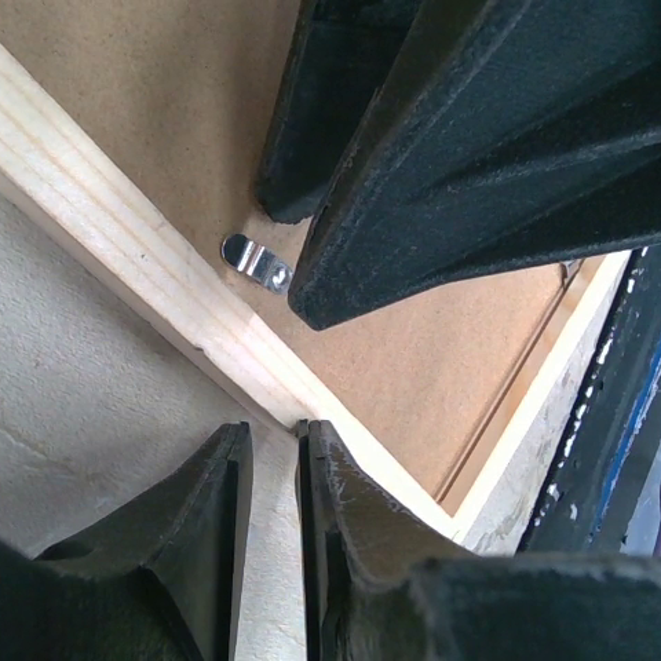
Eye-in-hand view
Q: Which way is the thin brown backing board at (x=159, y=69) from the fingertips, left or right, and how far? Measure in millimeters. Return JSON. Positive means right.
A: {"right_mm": -21}
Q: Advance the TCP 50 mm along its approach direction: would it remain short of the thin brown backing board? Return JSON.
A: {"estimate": false}
